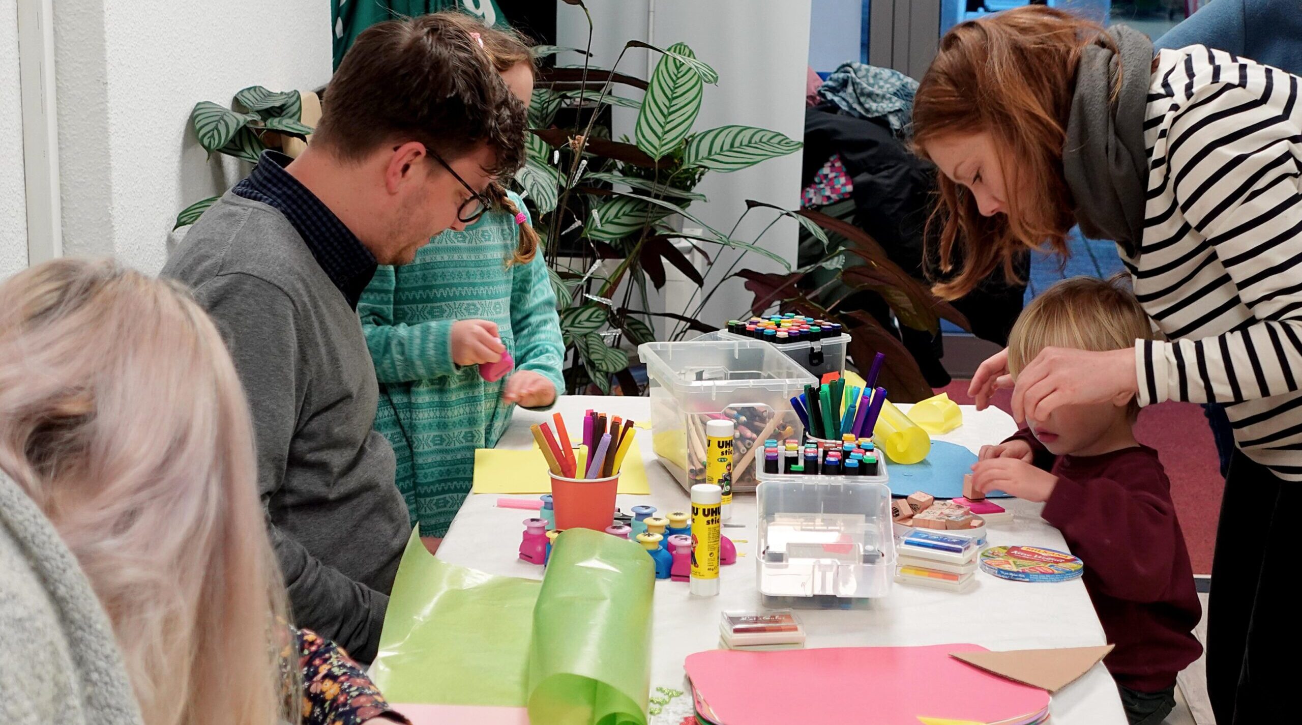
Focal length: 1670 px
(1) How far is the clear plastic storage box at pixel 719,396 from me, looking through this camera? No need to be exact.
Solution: 2.0 meters.
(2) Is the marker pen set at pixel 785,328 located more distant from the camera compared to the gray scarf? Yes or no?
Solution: Yes.
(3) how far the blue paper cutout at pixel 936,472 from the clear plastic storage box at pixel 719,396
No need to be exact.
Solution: 0.3 meters.
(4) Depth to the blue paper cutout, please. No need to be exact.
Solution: 2.1 meters.
